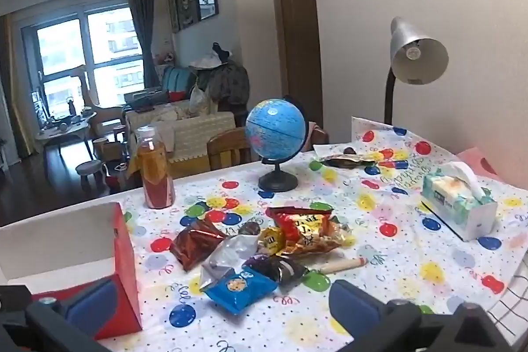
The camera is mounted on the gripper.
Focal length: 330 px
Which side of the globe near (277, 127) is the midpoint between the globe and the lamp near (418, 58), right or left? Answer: right
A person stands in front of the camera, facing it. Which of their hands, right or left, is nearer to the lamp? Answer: left
